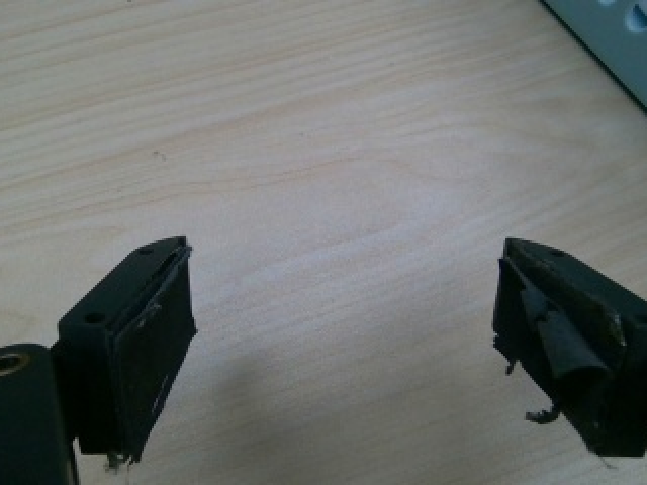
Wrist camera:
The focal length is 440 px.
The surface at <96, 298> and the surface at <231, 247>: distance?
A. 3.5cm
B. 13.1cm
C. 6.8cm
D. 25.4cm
C. 6.8cm
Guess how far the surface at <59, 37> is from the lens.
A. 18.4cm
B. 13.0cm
A. 18.4cm
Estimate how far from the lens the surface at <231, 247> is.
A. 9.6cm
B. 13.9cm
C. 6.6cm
B. 13.9cm
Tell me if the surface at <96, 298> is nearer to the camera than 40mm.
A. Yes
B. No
B. No
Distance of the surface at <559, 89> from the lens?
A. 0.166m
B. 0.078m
A. 0.166m
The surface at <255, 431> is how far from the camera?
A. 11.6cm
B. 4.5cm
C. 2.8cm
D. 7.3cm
A. 11.6cm
